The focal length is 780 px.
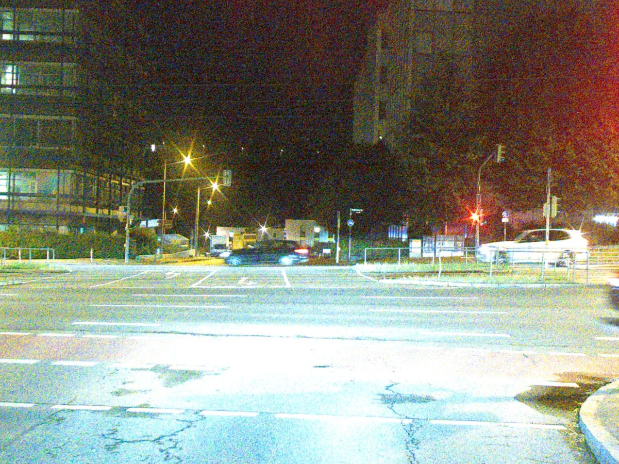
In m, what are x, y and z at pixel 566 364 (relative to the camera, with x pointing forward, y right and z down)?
(10.21, 3.37, 1.66)

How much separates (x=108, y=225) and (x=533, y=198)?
36.9m

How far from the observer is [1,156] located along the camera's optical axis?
195ft

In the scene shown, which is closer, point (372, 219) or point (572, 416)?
point (572, 416)

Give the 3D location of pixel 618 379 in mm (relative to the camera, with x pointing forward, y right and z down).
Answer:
(9099, 3631, 1657)

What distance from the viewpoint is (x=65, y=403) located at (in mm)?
7237

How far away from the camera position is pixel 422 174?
54140 mm

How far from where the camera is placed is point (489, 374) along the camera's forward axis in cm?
939

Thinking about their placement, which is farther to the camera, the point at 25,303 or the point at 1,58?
the point at 1,58

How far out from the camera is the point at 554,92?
2070 inches

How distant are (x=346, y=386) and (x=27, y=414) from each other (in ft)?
10.5

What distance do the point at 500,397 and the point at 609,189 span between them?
151 ft

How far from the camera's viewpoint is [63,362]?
9462mm

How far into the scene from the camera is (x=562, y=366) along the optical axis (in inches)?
397

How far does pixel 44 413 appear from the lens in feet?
22.2

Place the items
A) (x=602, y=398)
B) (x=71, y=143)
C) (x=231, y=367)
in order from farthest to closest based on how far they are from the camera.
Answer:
1. (x=71, y=143)
2. (x=231, y=367)
3. (x=602, y=398)

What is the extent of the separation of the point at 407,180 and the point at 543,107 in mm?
11520

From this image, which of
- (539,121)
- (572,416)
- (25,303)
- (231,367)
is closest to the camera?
(572,416)

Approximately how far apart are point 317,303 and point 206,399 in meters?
10.9

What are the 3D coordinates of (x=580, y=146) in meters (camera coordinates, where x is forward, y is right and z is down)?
(52.13, 18.23, -5.45)

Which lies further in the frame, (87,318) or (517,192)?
(517,192)

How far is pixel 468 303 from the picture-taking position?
1865 centimetres

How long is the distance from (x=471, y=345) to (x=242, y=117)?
17482mm
